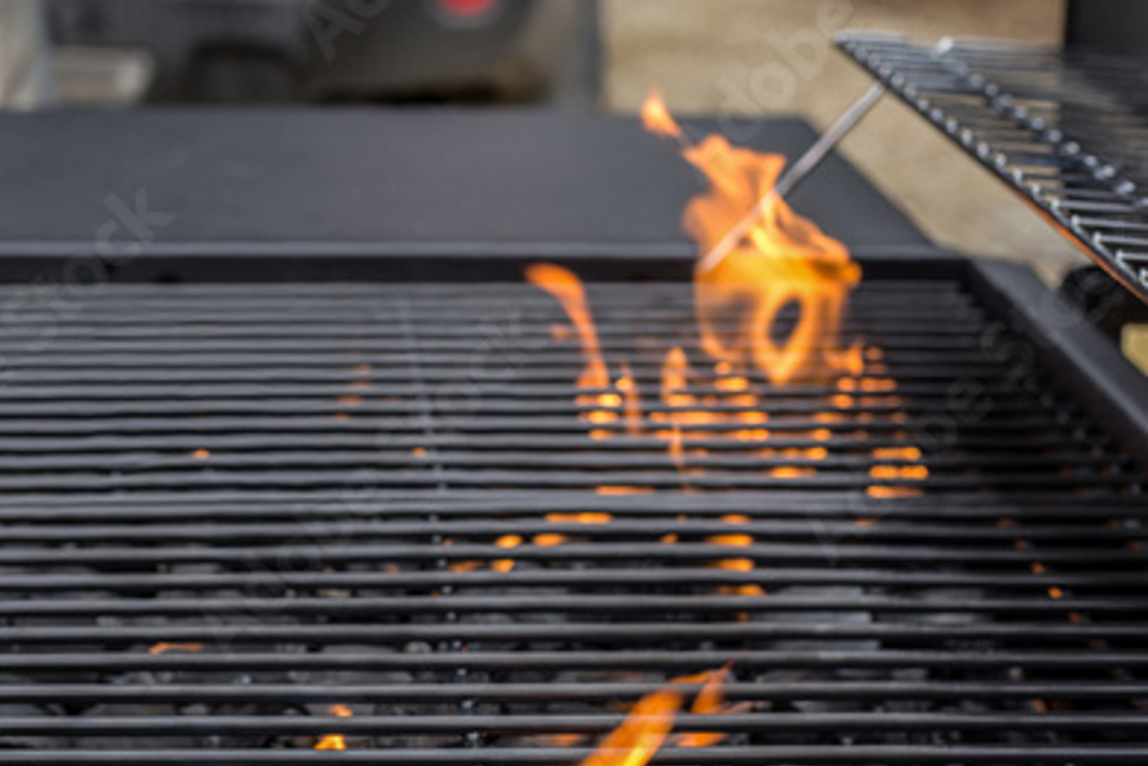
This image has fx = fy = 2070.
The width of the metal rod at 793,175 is 0.6 cm.
